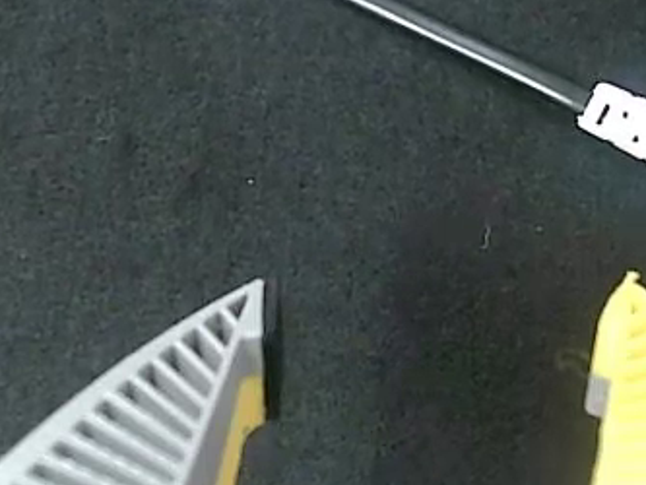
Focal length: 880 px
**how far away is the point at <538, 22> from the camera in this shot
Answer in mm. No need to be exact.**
173

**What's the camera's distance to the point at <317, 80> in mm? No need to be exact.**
175

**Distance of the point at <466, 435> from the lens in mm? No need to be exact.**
166

